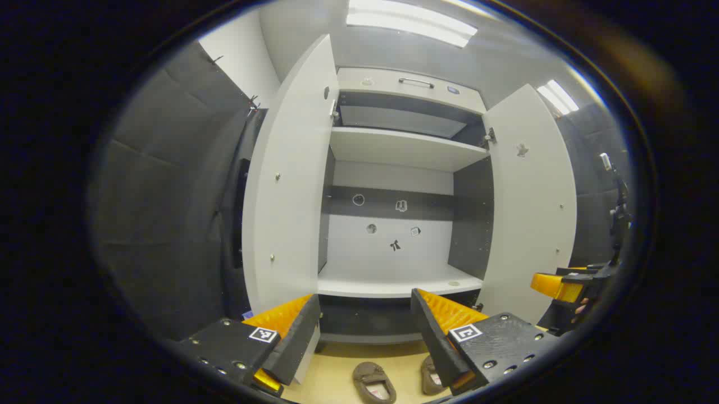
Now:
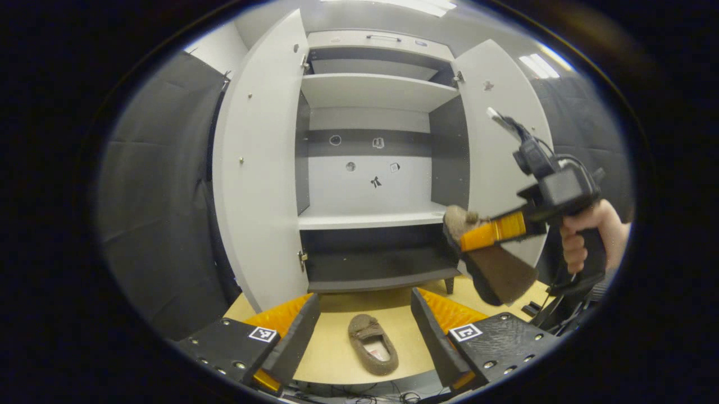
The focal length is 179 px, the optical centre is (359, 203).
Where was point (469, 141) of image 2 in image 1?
[491, 210]
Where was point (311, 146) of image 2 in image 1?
[334, 203]
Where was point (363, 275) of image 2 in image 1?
[374, 335]
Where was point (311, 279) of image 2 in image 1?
[323, 334]
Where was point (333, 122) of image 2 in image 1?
[359, 179]
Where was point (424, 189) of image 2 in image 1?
[442, 256]
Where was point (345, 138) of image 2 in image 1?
[369, 198]
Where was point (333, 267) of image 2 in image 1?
[345, 324]
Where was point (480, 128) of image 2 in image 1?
[504, 198]
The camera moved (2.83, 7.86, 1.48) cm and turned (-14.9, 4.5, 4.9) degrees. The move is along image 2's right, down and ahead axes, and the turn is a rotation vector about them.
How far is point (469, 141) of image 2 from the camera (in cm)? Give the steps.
In image 1: (491, 210)
Lens distortion: too large to triangulate
Depth by eye ≈ 40.7 cm
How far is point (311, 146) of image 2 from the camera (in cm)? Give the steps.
In image 1: (334, 203)
Lens distortion: too large to triangulate
Depth by eye ≈ 61.5 cm
